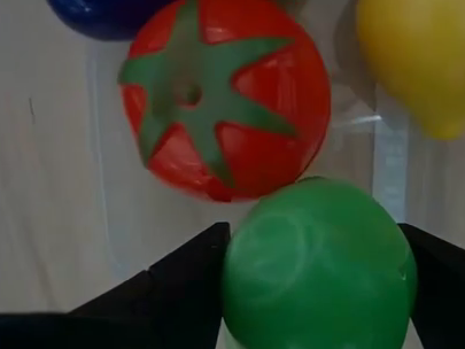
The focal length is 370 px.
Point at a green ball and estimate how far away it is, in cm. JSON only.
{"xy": [320, 270], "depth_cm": 6.9}
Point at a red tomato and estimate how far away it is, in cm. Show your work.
Position in the image: (280, 80)
Opposite edges: (133, 130), (320, 60)
Size in pixels = √((320 − 133)² + (130 − 60)²) = 200 px
Real size ≈ 4.8 cm
Distance = focal length × real size / size in pixels = 370 × 4.8 / 200 = 8.9 cm
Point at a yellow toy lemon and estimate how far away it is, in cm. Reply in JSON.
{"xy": [443, 17], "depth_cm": 8.4}
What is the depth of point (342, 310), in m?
0.068
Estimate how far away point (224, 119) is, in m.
0.080
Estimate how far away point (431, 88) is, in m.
0.096
